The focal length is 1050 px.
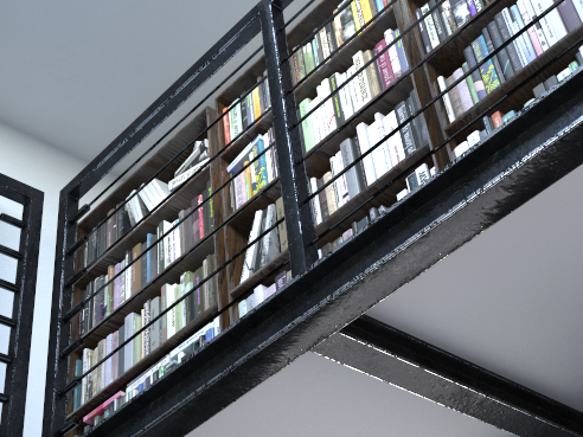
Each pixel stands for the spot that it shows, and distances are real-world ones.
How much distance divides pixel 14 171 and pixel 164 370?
1269mm

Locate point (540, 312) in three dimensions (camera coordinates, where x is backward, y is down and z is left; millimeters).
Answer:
(-2087, 180, -486)

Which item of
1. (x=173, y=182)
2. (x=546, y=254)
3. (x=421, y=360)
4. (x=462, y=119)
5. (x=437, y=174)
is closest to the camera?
(x=437, y=174)

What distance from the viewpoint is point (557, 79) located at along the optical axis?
102 inches

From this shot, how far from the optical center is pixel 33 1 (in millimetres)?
3865

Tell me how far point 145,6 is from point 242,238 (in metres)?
1.06

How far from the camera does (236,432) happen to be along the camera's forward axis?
234 cm

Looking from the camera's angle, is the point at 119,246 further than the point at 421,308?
Yes

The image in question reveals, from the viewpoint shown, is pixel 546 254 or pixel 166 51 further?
pixel 166 51

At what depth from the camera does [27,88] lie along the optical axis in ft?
13.8

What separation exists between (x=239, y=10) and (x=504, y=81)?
1.54 metres

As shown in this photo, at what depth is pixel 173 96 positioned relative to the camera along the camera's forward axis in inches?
104

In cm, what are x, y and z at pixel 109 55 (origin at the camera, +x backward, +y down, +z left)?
(-411, -65, 72)

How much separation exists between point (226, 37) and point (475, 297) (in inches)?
36.7

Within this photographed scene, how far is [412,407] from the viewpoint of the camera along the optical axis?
2.33 m

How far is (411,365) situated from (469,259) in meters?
0.26

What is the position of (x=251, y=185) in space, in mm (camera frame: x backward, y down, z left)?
(-3478, -110, 131)

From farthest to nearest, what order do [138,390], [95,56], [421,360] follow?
[95,56] > [138,390] > [421,360]

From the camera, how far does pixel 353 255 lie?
188cm

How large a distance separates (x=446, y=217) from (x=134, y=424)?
34.7 inches

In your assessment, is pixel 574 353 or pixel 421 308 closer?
pixel 421 308

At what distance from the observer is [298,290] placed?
195 centimetres

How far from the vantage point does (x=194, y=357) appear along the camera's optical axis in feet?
6.88
